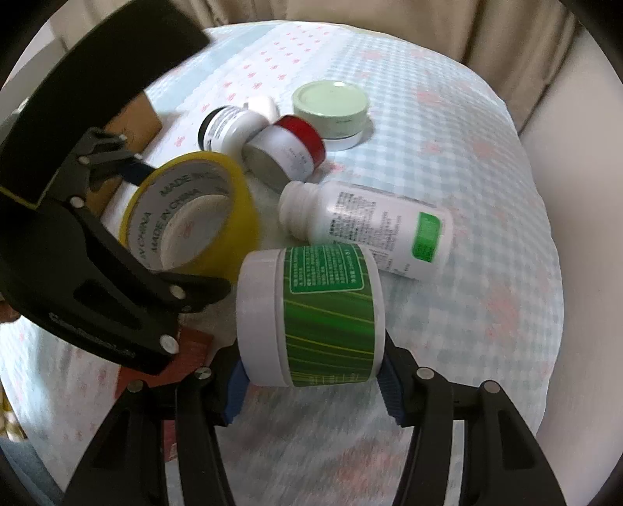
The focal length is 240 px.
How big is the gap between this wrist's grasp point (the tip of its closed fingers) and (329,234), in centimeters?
6.0

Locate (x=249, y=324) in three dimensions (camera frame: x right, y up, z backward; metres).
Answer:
(-0.024, -0.022, -0.085)

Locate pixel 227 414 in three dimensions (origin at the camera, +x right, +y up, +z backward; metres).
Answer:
(-0.027, -0.048, -0.063)

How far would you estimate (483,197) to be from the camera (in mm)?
185

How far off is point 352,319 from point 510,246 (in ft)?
0.632

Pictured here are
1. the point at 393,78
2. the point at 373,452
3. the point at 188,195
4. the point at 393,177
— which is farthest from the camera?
the point at 393,78

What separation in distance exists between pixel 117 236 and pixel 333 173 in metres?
0.211

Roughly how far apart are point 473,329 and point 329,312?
130 mm

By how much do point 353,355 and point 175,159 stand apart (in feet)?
0.555

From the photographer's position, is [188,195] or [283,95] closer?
[188,195]

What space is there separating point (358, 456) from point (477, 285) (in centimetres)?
15.0

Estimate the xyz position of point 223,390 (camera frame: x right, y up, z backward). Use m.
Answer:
(-0.030, -0.042, -0.069)

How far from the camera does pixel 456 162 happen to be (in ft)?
0.651

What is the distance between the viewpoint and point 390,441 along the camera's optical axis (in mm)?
117

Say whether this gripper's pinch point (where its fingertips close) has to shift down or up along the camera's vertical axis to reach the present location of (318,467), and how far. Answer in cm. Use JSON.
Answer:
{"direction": "down", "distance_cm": 9.1}

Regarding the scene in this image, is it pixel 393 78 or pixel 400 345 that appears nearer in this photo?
pixel 400 345

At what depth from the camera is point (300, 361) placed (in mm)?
86

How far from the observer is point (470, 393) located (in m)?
0.063

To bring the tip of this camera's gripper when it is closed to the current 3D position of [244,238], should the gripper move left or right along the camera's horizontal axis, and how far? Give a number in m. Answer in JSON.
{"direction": "left", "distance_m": 0.041}

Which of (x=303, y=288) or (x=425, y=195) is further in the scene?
(x=425, y=195)

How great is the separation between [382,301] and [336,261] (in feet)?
0.081

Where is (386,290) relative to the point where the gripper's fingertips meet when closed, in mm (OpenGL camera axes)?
(48, 20, -25)

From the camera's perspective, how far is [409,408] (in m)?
0.062

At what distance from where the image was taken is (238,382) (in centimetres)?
8.1

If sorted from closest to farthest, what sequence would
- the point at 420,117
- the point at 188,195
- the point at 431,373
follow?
1. the point at 431,373
2. the point at 188,195
3. the point at 420,117

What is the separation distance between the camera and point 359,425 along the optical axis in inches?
4.83

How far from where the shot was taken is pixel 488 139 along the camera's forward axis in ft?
0.726
